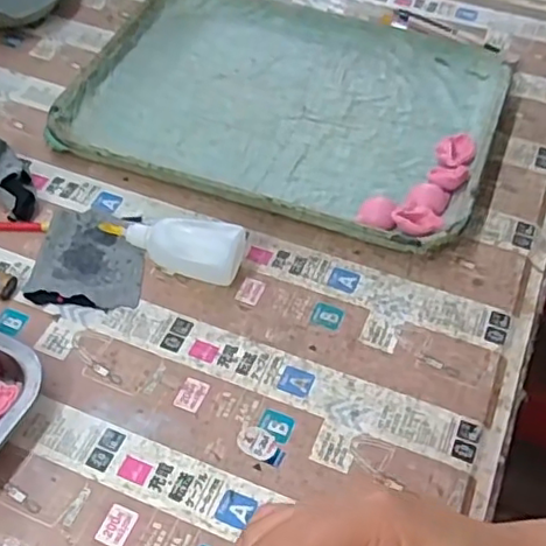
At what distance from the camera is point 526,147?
0.607 metres

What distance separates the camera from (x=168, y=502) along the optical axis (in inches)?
14.45

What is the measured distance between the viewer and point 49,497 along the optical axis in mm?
360

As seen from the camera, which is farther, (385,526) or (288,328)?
(288,328)

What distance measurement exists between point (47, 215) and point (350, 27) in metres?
0.341

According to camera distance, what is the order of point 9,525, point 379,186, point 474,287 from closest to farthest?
point 9,525
point 474,287
point 379,186

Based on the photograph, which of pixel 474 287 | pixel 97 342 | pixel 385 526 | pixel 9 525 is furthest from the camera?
pixel 474 287

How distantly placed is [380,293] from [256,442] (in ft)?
0.492

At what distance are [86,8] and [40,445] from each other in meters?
0.495

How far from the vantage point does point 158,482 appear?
0.374m

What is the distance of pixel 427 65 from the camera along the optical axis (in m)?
0.662

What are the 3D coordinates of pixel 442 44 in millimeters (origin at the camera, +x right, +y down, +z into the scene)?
(149, -201, 675)

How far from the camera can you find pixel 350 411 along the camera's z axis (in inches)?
16.55

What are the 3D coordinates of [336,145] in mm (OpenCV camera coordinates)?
(50, -102, 591)

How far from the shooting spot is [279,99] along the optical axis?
62.4 cm

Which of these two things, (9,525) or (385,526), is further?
(9,525)

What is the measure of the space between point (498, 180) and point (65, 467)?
0.401 meters

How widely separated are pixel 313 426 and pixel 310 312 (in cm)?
9.1

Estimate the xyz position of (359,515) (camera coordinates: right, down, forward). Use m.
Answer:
(0.031, 0.085, 0.236)

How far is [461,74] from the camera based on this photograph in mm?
657

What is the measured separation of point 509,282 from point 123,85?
1.202 feet

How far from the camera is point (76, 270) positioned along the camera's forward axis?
0.475m

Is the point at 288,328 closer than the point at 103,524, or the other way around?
the point at 103,524
